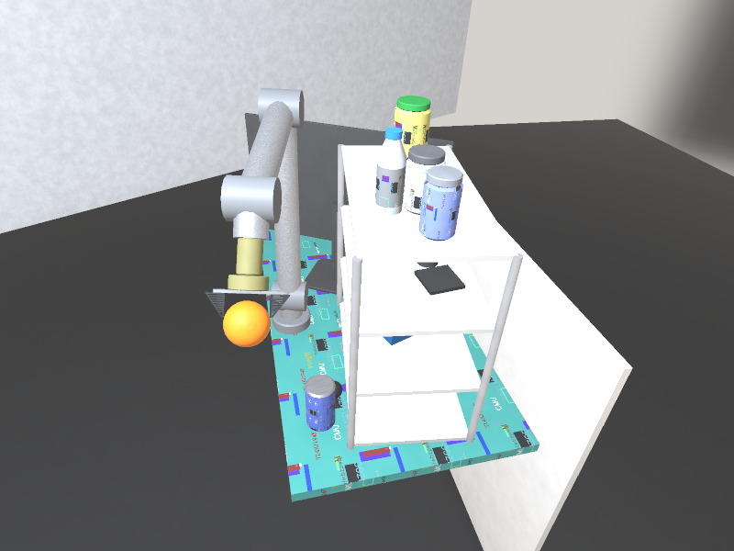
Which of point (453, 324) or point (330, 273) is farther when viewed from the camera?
point (330, 273)

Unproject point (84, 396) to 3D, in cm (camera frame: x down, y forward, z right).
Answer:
(57.0, 229.3, -133.3)

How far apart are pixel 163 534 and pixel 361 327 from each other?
1.45 meters

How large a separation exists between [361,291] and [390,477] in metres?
0.40

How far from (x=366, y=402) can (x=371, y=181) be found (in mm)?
519

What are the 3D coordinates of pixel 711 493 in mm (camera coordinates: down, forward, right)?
(905, 2017, 1432)

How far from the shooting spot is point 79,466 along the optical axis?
78.67 inches

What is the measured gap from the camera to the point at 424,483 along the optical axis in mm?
2001

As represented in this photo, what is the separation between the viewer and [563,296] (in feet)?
3.87

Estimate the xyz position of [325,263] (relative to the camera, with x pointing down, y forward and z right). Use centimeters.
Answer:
(-4.2, 163.1, -14.0)

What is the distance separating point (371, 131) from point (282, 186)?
0.30 metres

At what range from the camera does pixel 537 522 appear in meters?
1.39

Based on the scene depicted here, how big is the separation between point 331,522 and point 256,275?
54.11 inches

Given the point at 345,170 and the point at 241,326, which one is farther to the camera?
the point at 345,170

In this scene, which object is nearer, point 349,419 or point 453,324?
point 453,324

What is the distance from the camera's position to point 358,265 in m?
0.78

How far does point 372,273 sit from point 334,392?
0.27m

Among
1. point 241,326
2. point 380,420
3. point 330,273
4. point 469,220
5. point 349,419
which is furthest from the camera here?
point 330,273

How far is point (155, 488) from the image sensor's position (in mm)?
1938

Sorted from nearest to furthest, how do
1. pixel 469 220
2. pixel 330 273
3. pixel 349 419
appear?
pixel 469 220 → pixel 349 419 → pixel 330 273

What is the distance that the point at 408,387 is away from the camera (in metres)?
0.99

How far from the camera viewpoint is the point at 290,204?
1172 millimetres

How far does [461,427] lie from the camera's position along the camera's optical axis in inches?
43.73
